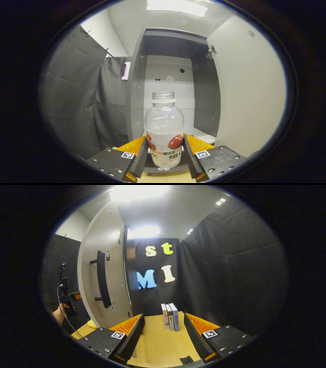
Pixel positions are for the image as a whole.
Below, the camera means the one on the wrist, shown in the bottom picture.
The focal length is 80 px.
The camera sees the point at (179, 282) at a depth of 115.0 cm.
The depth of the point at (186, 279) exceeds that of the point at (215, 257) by 45.6 cm.
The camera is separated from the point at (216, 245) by 55.4 cm.
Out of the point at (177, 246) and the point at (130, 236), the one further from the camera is the point at (177, 246).
